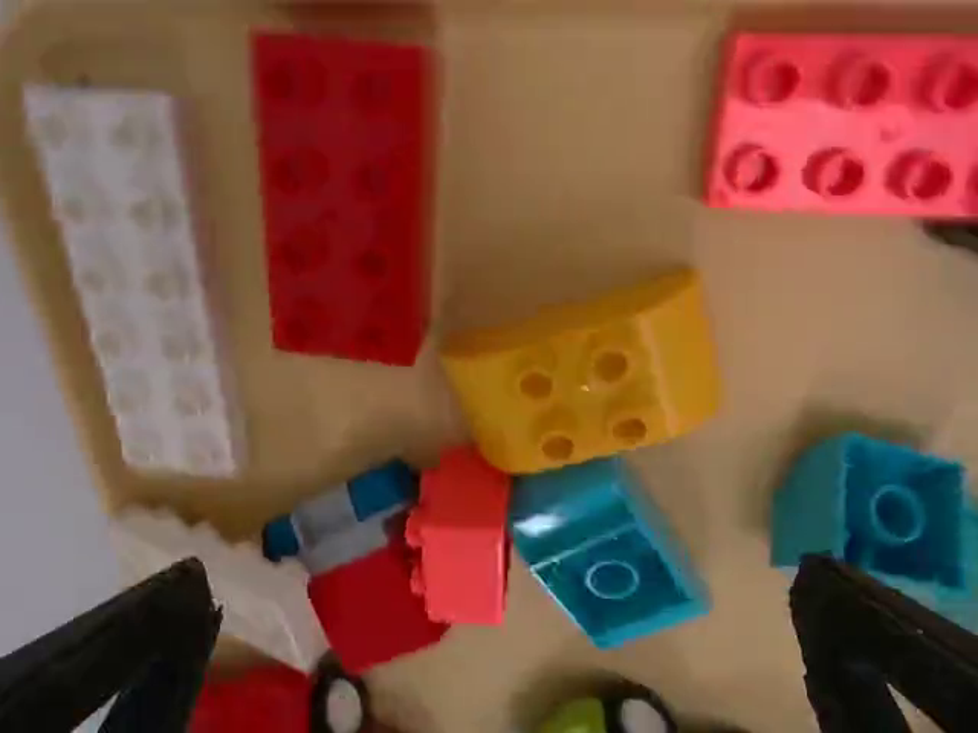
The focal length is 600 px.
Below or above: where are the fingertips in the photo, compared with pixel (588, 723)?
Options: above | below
above
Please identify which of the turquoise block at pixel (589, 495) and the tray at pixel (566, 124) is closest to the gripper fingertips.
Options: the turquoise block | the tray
the turquoise block
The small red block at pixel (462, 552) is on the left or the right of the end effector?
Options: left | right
left
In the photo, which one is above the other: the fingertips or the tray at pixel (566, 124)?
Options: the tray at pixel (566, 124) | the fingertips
the tray at pixel (566, 124)
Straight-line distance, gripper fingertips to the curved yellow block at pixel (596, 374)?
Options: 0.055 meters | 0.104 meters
0.055 meters
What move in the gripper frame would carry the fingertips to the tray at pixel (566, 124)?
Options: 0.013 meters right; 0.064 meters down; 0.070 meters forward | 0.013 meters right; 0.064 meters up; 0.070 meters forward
0.013 meters right; 0.064 meters up; 0.070 meters forward
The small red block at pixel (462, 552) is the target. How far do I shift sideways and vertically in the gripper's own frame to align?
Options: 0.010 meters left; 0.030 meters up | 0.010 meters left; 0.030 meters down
0.010 meters left; 0.030 meters down
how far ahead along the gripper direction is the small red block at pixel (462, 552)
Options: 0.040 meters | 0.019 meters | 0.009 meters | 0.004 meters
0.040 meters
